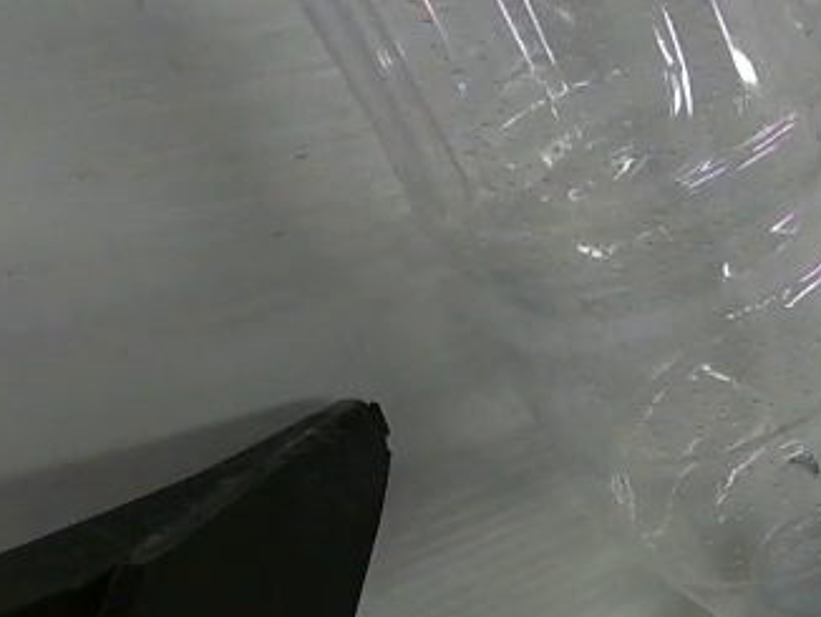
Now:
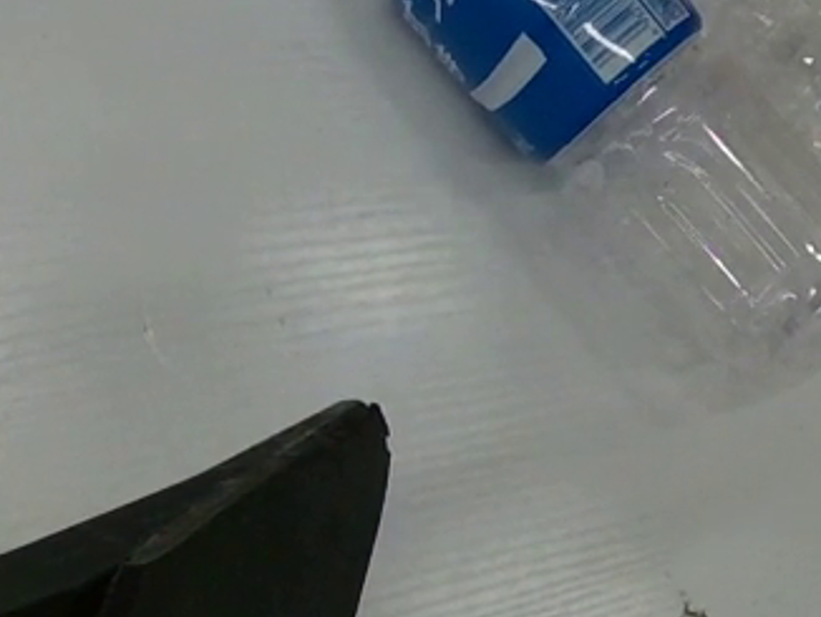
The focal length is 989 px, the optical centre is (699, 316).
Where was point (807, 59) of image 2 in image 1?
out of view
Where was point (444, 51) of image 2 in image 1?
out of view
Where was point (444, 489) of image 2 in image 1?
[464, 315]
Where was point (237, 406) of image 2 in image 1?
[55, 177]
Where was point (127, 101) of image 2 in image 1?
out of view
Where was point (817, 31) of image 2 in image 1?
out of view
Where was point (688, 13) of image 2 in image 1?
out of view
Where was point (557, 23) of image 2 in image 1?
out of view
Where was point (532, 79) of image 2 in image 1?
out of view
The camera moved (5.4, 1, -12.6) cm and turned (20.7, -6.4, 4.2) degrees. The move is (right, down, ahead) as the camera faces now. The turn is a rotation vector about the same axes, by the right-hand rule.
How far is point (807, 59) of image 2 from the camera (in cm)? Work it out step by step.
In image 1: out of view, so can't triangulate
Depth ~ 33.2 cm
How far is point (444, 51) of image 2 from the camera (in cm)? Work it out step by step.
In image 1: out of view, so can't triangulate
Depth ~ 26.6 cm
